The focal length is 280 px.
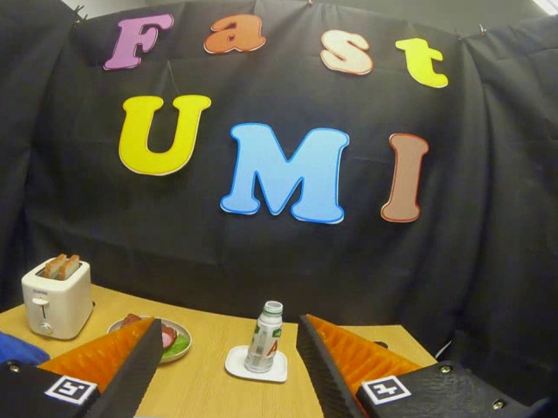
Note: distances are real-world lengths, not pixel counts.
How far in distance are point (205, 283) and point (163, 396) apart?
443 millimetres

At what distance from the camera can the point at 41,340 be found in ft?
1.275

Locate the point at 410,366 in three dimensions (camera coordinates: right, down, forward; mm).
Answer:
(55, 70, 86)

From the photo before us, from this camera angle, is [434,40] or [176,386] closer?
[176,386]

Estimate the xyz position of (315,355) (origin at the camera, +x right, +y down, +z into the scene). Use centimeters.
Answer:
(1.9, 7.7, 11.4)

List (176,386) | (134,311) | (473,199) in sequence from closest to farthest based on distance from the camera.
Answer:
(176,386) < (134,311) < (473,199)

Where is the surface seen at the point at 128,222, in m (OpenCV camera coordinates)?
(-0.466, 0.050, 0.795)

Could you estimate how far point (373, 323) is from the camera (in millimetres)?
788

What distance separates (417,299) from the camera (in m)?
0.773

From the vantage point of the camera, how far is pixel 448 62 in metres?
0.788

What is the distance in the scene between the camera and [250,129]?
789 millimetres

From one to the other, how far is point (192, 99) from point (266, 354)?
82.6 centimetres

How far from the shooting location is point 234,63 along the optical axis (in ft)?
2.607

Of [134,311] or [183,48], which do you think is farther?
[183,48]

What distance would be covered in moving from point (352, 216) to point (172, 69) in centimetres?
79.1

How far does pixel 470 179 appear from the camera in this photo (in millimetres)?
754

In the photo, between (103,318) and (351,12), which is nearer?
(103,318)

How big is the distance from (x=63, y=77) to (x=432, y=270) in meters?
1.592

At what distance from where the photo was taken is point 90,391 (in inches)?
2.06

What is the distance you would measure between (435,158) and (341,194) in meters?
0.352

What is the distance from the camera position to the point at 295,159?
2.579ft

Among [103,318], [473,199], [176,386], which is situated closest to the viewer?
[176,386]

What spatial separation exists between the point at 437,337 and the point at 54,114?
1698 mm
